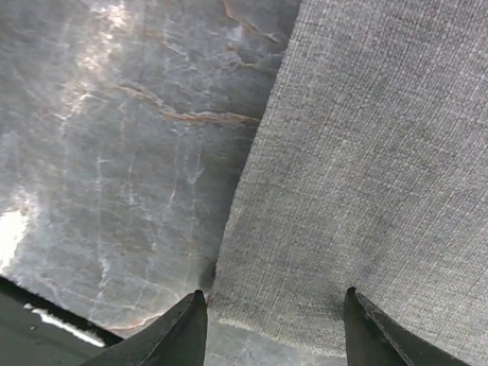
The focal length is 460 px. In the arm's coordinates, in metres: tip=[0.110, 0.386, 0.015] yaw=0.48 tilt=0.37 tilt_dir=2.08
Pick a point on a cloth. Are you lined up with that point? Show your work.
Cloth: pixel (486, 177)
Going straight down, the gripper lands at: (275, 292)
Gap right in the picture ≈ 0.061 m
Gap up in the picture ≈ 0.041 m
Picture right, in the arm's axes = (cos(yaw), sin(yaw)) = (cos(0.48), sin(0.48)) = (0.887, 0.462)
Picture up, in the arm's axes = (-sin(yaw), cos(yaw)) = (-0.462, 0.887)
Move = gap right · picture right + gap up · picture up = 0.061 · (0.887, 0.462) + 0.041 · (-0.462, 0.887) = (0.035, 0.065) m
Target = tip + move = (0.110, 0.386) + (0.035, 0.065) = (0.145, 0.451) m
Length of the move = √(0.035² + 0.065²) = 0.074 m
Lined up (within 0.02 m)? 0.074 ≥ 0.02, so no
